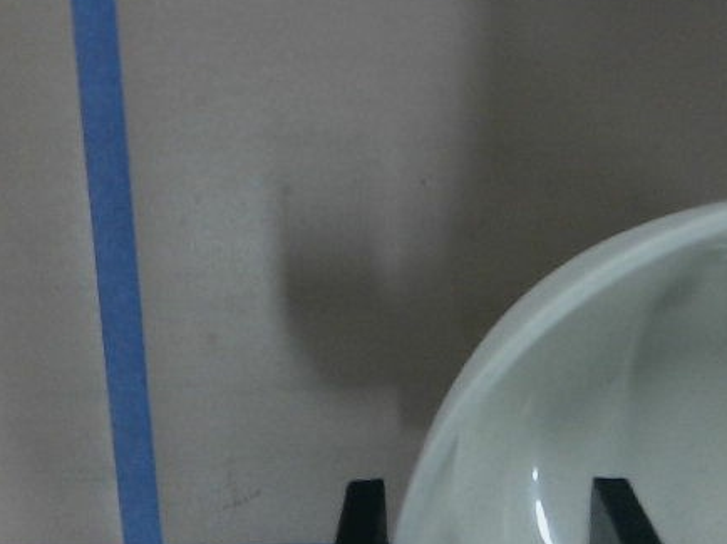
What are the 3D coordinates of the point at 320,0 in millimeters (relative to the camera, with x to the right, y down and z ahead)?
(-10, -63, 178)

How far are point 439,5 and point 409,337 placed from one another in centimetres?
8.1

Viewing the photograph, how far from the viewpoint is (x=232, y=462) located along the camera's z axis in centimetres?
20.7

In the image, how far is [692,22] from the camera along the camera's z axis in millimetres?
176

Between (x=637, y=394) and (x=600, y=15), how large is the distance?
0.304 ft

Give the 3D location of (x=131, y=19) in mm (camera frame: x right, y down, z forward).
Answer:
(-53, -58, 181)

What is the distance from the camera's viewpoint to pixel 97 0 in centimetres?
18.1

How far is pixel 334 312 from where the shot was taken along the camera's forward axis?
7.73 inches

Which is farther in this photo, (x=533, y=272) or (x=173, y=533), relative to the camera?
(x=173, y=533)

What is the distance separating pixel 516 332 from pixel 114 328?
99mm

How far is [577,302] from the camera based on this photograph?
181mm

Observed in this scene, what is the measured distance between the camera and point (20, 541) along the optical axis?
21.5 cm

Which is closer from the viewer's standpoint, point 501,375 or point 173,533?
point 501,375

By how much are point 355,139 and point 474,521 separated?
92 millimetres

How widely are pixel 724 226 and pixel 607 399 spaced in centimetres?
5.1

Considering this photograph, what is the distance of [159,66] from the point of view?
18.4cm

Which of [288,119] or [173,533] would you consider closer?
[288,119]

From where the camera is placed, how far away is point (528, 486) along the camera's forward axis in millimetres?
190

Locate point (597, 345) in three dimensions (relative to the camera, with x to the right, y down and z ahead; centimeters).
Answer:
(5.7, 1.8, 18.6)

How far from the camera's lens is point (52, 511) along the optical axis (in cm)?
21.3

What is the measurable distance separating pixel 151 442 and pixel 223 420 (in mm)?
20
